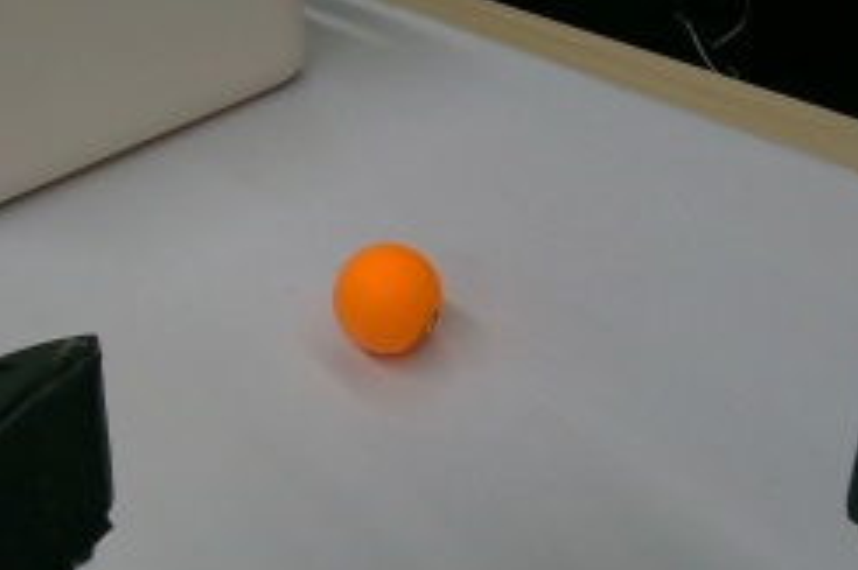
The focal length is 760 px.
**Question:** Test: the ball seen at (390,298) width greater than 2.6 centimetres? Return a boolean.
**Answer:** true

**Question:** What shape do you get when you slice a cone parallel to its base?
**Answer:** A circle

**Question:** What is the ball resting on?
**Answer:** A pale, flat surface

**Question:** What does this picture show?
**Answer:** A small orange ball rests on a pale surface between dark gripper fingers, with a cream-coloured object and a light wood-coloured edge behind it.

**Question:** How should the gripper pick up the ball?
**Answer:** Close the fingers gently and evenly around its middle so it doesn't roll away or get crushed.

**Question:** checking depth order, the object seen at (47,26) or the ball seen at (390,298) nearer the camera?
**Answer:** the ball

